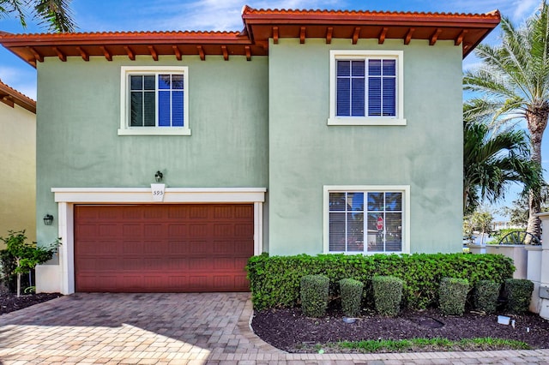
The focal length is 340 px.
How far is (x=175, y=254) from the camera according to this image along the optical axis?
9.83 meters

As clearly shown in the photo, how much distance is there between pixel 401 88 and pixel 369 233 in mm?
3750

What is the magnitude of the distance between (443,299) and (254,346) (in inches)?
175

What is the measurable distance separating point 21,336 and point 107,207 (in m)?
4.06

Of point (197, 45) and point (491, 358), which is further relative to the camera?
point (197, 45)

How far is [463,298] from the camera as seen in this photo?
7.53 m

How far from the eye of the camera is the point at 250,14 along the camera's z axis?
7.98 m

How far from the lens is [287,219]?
28.0 feet

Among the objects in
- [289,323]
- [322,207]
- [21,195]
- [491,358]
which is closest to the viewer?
[491,358]

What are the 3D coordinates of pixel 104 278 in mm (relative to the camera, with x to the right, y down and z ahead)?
(-4906, 2756, 9852)

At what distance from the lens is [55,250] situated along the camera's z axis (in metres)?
9.51

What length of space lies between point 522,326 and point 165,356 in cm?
690

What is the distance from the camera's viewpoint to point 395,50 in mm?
8750

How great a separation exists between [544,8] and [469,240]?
370 inches

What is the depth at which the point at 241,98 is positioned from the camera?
959 cm

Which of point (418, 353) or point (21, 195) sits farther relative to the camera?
point (21, 195)

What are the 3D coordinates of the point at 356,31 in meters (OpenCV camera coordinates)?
(2.01, -3.71, 8.38)

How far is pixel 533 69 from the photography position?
1368cm

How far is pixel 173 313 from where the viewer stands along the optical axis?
25.7ft

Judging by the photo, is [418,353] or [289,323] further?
[289,323]

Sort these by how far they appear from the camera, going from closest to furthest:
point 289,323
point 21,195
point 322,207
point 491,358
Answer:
point 491,358
point 289,323
point 322,207
point 21,195

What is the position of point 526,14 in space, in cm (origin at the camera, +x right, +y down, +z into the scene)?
(1014, -679, 1377)

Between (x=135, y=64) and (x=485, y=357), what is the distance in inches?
408
